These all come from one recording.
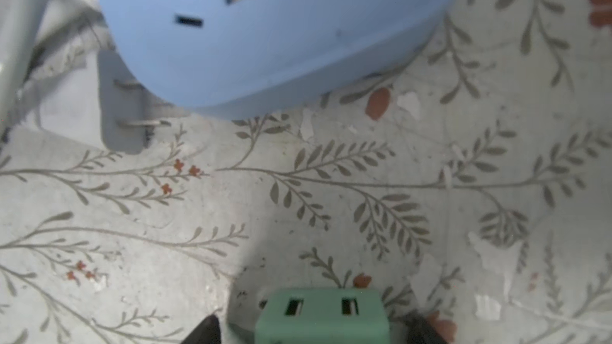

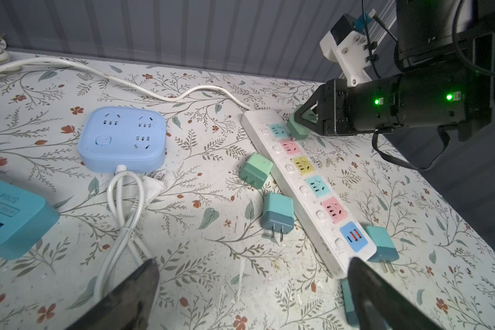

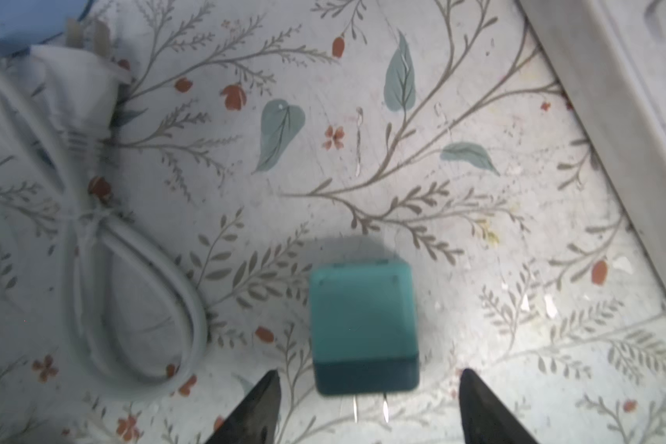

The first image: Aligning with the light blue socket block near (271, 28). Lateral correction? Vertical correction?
Left by 0.010 meters / up by 0.090 meters.
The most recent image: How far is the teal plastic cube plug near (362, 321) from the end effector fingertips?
0.021 meters.
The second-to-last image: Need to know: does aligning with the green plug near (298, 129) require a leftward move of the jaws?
No.
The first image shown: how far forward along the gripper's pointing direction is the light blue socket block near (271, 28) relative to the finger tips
0.011 meters.
